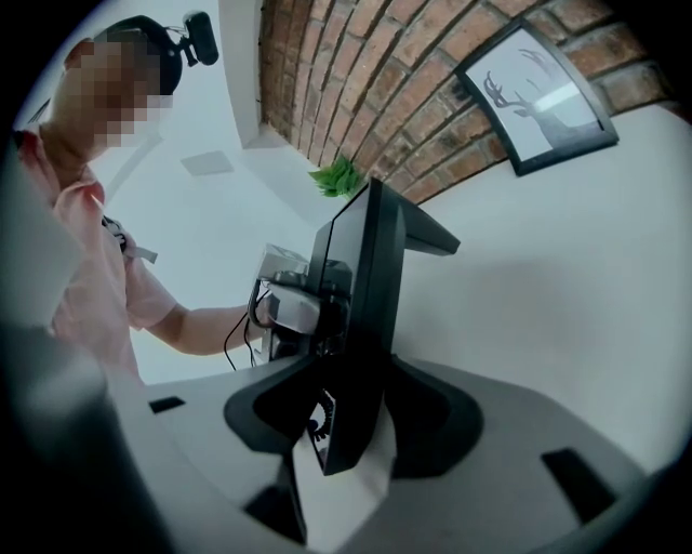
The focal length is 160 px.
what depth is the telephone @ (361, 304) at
About 0.094 m from the camera.
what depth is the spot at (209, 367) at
About 0.540 m from the camera.
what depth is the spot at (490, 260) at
About 0.215 m from the camera.
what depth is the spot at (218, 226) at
About 0.587 m from the camera.
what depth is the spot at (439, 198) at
About 0.365 m from the camera.
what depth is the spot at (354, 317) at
About 0.093 m from the camera.
